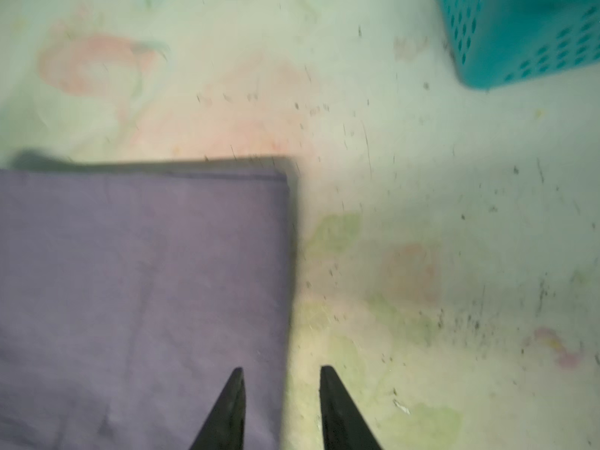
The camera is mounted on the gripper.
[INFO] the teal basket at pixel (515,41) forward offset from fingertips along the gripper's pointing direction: 12.4 cm
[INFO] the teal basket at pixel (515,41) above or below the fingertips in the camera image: Above
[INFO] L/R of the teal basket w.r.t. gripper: Right
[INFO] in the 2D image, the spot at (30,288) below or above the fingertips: Above
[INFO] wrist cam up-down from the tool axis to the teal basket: 11.6 cm up
